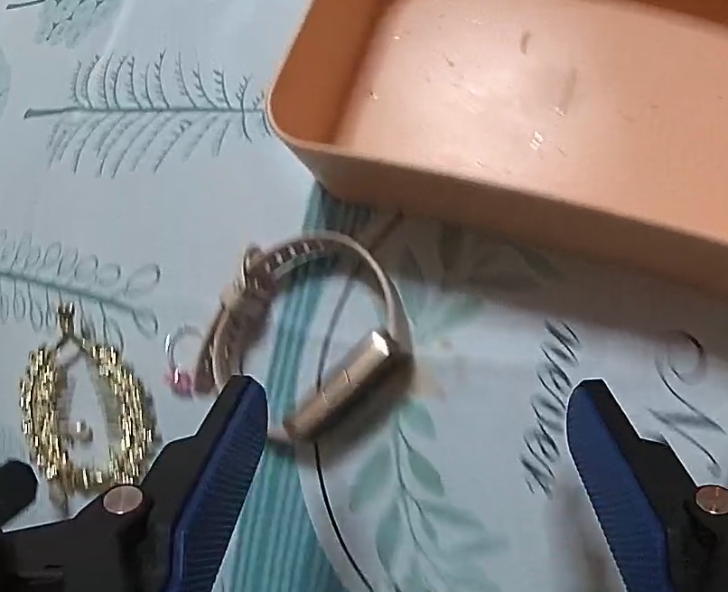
How far is pixel 312,31 from where the picture was taken? roughly 16.2 centimeters
I want to know how far pixel 158,507 is from the camera. roughly 8.0 centimeters
How far does the camera sit from pixel 75,235? roughly 22.1 centimeters
farther from camera: pixel 509,569 or pixel 157,102? pixel 157,102
